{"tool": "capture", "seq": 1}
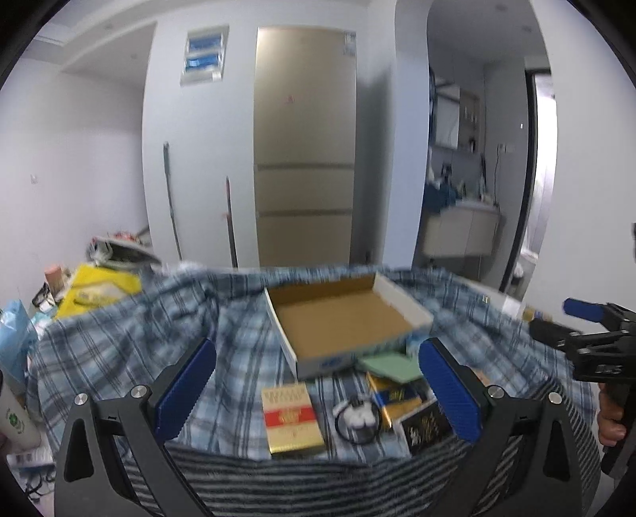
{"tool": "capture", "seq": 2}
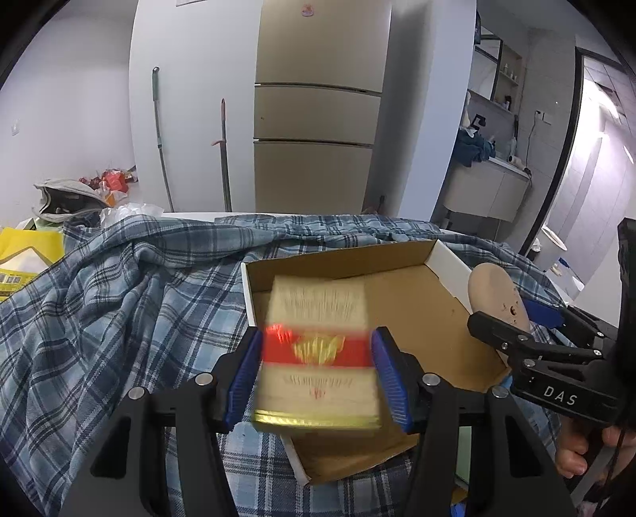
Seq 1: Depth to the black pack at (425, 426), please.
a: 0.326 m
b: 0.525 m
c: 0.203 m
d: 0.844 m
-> c: 0.203 m
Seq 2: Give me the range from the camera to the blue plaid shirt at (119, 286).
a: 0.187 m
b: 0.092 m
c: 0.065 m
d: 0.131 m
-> a: 0.187 m
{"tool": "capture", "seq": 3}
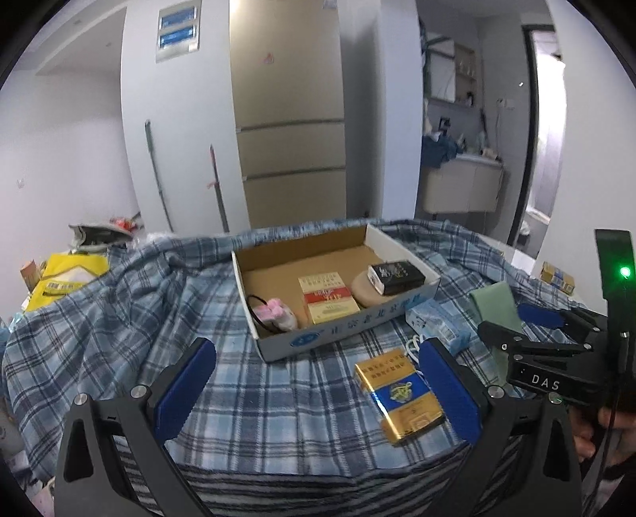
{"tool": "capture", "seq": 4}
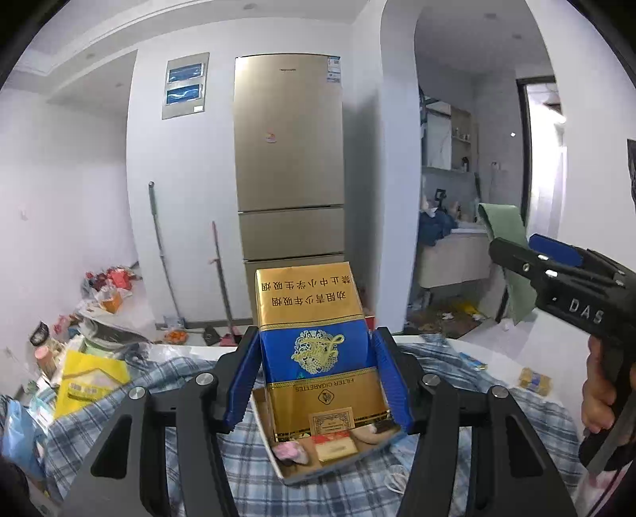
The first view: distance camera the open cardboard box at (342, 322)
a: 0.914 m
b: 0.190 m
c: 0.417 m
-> c: 0.417 m
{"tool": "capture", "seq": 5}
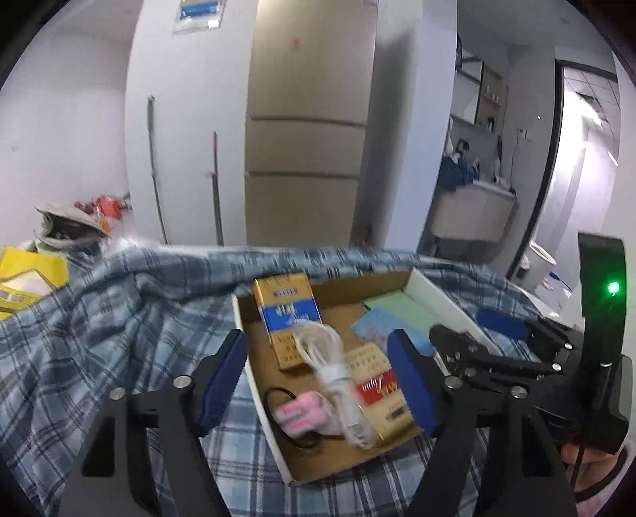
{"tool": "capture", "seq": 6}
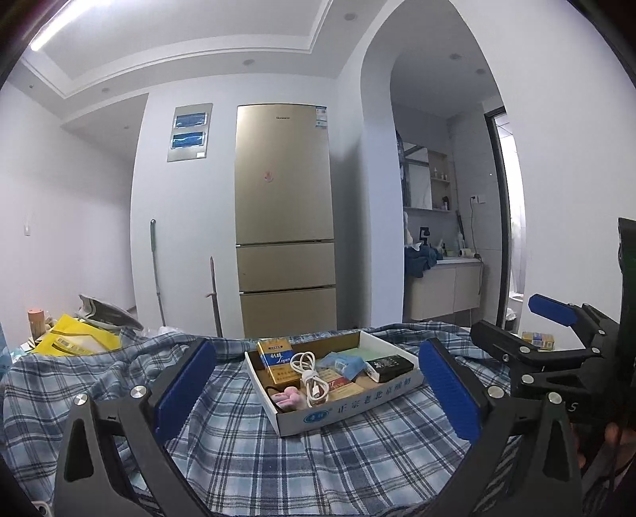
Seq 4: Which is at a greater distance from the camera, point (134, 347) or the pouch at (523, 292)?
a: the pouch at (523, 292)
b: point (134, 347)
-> b: point (134, 347)
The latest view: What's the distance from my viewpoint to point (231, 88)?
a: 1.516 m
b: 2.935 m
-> a: 1.516 m
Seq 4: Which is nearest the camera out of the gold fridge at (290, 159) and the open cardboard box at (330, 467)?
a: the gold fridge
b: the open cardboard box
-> b: the open cardboard box
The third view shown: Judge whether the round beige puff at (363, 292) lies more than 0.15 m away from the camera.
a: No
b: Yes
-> b: Yes
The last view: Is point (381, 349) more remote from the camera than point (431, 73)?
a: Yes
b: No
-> b: No
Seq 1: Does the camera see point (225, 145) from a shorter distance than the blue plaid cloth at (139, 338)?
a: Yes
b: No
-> b: No
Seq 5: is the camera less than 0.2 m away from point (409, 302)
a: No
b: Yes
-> a: No
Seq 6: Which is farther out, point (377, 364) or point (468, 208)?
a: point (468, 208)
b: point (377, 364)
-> a: point (468, 208)
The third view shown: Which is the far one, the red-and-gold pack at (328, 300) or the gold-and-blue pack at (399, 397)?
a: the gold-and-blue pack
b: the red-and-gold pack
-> b: the red-and-gold pack
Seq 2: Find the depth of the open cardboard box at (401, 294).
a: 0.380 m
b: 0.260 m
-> b: 0.260 m
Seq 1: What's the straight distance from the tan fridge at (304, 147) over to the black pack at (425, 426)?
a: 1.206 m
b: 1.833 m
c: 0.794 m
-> a: 1.206 m
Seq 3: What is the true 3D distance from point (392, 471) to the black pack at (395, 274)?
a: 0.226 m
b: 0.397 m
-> a: 0.226 m
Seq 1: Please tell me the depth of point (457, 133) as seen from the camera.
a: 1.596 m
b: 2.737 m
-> a: 1.596 m
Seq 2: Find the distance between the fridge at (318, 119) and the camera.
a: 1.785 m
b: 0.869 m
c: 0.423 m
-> b: 0.869 m
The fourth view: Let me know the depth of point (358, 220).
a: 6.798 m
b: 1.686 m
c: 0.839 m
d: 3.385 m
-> b: 1.686 m
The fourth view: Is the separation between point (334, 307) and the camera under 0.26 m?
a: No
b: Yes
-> b: Yes
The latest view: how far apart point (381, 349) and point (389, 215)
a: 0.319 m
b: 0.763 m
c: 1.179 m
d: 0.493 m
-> c: 1.179 m
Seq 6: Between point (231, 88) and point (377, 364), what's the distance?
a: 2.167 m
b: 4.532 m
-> a: 2.167 m
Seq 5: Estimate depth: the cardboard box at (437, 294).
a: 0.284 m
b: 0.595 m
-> a: 0.284 m
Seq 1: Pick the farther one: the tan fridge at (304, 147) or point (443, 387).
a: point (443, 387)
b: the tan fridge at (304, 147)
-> b: the tan fridge at (304, 147)
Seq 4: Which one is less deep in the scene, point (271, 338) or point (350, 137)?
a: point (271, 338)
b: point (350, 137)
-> a: point (271, 338)
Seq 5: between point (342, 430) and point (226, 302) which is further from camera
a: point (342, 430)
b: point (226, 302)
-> b: point (226, 302)
